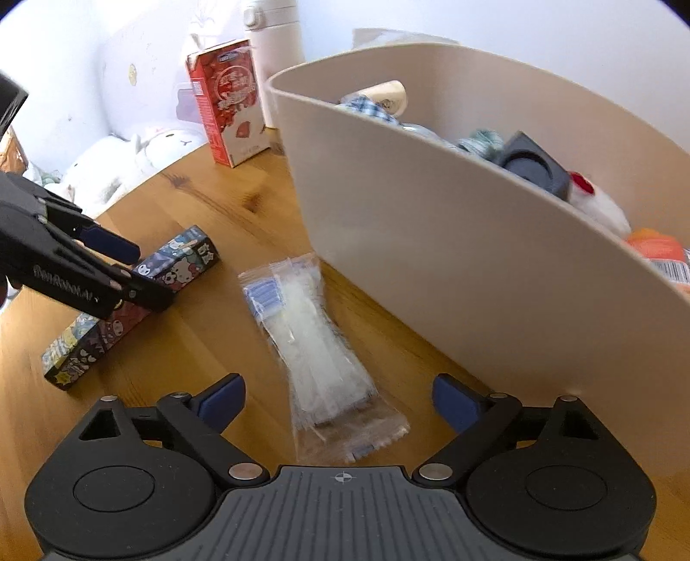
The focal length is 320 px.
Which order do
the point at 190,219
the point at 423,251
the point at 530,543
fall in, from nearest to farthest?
the point at 530,543, the point at 423,251, the point at 190,219

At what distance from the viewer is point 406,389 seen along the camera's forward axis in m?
0.15

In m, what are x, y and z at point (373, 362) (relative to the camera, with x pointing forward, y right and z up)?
(0.160, 0.011, -0.030)

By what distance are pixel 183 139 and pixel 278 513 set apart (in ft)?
2.15

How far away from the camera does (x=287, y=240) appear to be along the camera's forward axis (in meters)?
0.22

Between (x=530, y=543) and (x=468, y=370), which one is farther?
(x=468, y=370)

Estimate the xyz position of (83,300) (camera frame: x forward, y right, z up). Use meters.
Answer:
(0.133, -0.150, 0.001)

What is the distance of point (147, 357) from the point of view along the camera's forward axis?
0.17 m

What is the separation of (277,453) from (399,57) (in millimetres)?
266

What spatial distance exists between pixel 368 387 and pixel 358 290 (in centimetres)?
6.1

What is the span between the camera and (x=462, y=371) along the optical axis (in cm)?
15.3

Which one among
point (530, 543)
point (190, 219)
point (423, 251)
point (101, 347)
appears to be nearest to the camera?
point (530, 543)

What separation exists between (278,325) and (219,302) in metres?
0.05

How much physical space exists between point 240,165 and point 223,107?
0.214 feet

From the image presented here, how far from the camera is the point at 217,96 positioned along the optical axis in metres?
0.24

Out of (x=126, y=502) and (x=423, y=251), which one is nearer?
(x=126, y=502)

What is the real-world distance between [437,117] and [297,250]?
0.536ft

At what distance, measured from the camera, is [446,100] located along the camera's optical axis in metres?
0.22

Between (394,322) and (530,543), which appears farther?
(394,322)

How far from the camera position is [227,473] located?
0.06m

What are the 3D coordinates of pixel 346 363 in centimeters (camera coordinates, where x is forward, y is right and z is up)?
(15.7, -0.2, -3.1)

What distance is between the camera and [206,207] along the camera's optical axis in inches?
9.93

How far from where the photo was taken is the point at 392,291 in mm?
159
